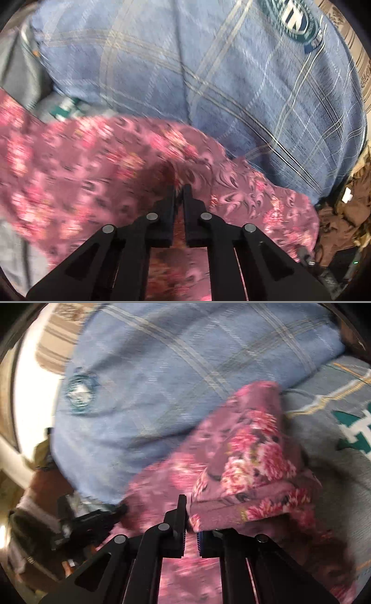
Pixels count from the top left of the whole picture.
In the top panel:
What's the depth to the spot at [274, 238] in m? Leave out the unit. 0.141
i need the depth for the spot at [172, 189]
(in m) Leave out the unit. 0.107
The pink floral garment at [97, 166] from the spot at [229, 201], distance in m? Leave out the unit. 0.138
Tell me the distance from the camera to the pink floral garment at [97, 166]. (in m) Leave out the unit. 0.124
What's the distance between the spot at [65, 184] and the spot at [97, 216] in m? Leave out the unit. 0.045
